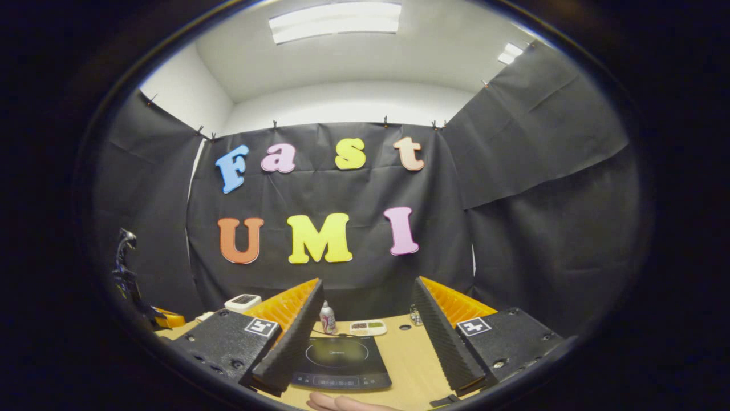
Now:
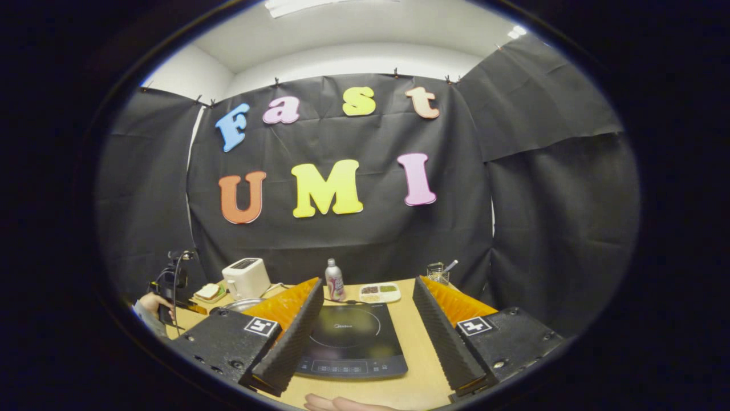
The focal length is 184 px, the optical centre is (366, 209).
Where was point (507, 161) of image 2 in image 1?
[486, 209]
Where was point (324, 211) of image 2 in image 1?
[317, 259]
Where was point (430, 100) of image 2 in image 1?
[416, 151]
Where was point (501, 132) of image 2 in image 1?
[480, 180]
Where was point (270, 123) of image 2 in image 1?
[267, 171]
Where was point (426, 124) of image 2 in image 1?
[411, 176]
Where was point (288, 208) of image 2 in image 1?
[284, 254]
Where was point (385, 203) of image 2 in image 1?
[372, 253]
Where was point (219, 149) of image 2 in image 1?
[219, 189]
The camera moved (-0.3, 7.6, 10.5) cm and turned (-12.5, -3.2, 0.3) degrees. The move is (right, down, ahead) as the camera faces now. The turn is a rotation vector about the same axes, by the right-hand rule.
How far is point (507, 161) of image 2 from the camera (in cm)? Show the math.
Match in image 1: (486, 209)
Lens distortion: too large to triangulate
Estimated depth ≈ 63.0 cm
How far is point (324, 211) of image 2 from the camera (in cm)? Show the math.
Match in image 1: (317, 259)
Lens distortion: too large to triangulate
Estimated depth ≈ 81.8 cm
